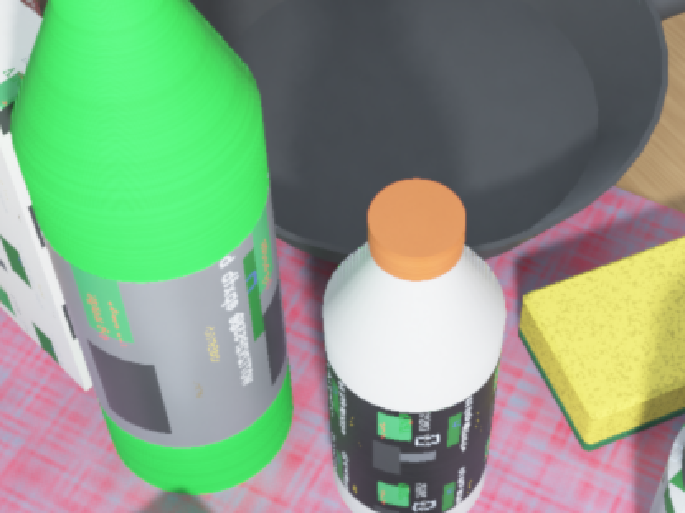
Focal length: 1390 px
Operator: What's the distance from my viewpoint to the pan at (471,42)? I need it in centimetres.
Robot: 68.9
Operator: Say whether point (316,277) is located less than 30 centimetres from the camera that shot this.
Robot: nope
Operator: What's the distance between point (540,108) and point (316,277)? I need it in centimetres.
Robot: 14.2
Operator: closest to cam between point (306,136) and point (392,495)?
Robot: point (392,495)
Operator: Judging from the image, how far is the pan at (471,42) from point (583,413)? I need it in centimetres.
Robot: 22.3
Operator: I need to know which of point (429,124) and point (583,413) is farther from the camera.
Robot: point (429,124)
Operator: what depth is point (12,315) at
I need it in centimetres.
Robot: 60.2
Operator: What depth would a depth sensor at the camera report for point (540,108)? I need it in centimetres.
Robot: 66.3
